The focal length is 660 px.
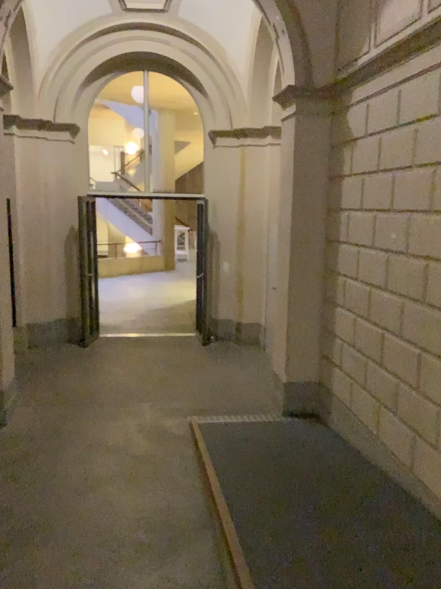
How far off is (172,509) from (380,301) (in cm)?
208

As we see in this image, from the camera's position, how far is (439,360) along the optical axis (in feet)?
12.7

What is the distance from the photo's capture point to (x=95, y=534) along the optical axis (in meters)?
4.07

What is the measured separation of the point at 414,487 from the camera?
420 cm

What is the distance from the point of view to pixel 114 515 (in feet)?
14.2

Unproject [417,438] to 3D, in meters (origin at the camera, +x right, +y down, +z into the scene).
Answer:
(1.26, 0.92, 4.15)

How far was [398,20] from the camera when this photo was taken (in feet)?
15.1

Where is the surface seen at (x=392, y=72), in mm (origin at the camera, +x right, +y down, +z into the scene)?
(1196, -1537, 4624)

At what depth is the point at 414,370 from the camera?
4.21 m

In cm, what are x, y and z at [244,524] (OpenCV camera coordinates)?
(13, 130, 366)

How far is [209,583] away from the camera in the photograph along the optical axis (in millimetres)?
3560

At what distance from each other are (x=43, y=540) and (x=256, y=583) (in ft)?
5.28

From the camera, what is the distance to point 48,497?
4551mm

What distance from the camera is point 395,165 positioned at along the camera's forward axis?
15.0ft
